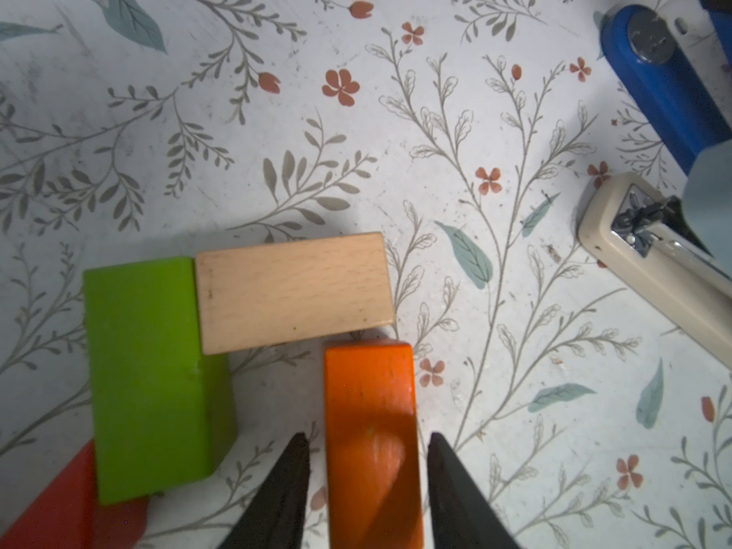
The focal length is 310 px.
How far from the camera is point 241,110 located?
0.130 meters

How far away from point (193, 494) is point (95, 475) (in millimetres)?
37

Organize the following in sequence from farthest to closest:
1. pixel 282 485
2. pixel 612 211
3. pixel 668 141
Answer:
pixel 668 141, pixel 612 211, pixel 282 485

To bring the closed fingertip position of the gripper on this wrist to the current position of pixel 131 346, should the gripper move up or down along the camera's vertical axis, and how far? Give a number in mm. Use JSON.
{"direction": "up", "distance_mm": 31}

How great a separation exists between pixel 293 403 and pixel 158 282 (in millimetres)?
63

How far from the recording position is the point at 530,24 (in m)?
0.161

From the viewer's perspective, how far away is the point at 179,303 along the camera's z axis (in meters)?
0.091

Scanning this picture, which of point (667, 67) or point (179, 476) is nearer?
point (179, 476)

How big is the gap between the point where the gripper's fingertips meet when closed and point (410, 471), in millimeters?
16

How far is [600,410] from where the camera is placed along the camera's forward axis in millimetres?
142

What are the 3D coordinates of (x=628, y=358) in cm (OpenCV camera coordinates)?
(12.6, 3.8, 14.7)

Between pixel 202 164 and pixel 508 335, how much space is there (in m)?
0.148

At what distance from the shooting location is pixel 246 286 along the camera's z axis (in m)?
0.094

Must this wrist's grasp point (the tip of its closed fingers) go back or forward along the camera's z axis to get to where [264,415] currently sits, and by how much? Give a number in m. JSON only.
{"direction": "forward", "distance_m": 0.022}

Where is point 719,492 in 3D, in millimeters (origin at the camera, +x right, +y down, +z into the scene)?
(169, 97, 147)

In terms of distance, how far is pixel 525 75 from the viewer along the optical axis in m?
0.157

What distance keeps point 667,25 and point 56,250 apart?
0.298m

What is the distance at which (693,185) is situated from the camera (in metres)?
0.110

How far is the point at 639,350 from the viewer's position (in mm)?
149

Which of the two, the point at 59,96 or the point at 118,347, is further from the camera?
the point at 59,96

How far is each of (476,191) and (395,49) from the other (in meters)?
0.074

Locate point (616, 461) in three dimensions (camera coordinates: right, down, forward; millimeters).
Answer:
(114, 80, 140)

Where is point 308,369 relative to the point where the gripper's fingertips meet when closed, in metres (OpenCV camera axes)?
(-0.023, -0.015, 0.027)

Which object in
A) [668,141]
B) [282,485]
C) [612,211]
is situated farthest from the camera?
[668,141]

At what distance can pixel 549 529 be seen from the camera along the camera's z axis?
13.1 cm

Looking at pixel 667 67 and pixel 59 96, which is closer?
pixel 59 96

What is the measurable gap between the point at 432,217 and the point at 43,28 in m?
0.172
